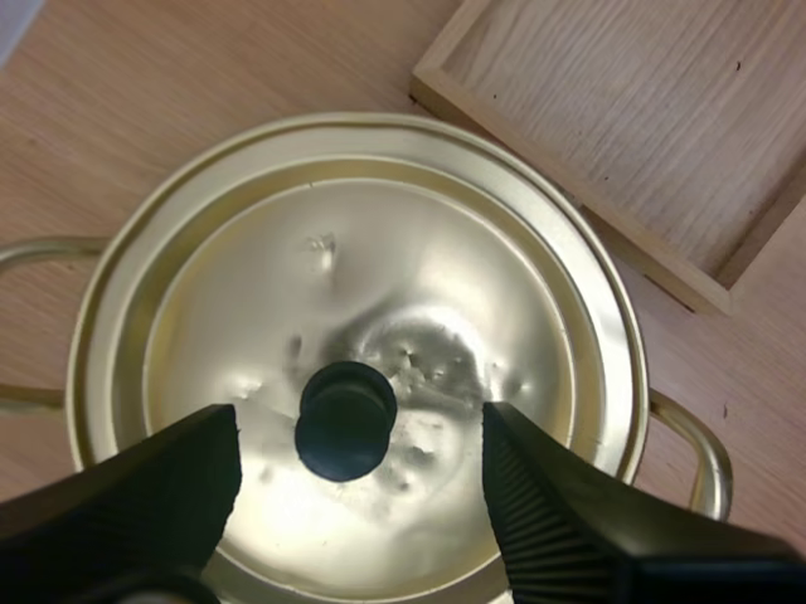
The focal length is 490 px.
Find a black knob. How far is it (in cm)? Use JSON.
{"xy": [346, 420], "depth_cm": 11.6}
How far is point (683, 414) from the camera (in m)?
0.14
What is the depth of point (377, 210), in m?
0.14
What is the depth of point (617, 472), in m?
0.14
